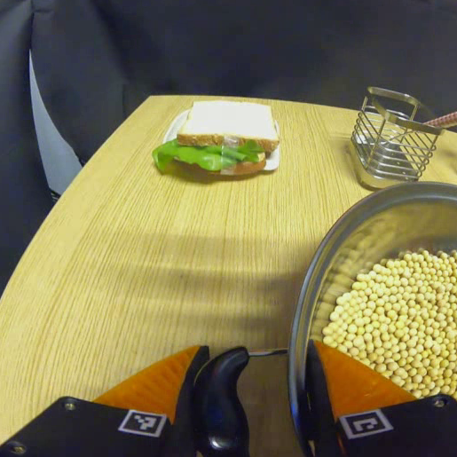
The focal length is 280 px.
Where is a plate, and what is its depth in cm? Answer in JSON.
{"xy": [275, 160], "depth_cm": 30.2}
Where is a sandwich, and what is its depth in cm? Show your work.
Location: (224, 142)
Endpoints: (176, 135), (278, 140)
Size in the image = sqrt((278 - 176)**2 + (140 - 135)**2) = 102 px
Physical size ~ 10.3 cm
Distance from the camera = focal length * physical size / size in the image = 280 * 10.3 / 102 = 28.3 cm
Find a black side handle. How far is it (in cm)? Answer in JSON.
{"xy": [216, 408], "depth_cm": 9.1}
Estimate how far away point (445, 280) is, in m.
0.181
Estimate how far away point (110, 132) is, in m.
0.639
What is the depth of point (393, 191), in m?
0.162
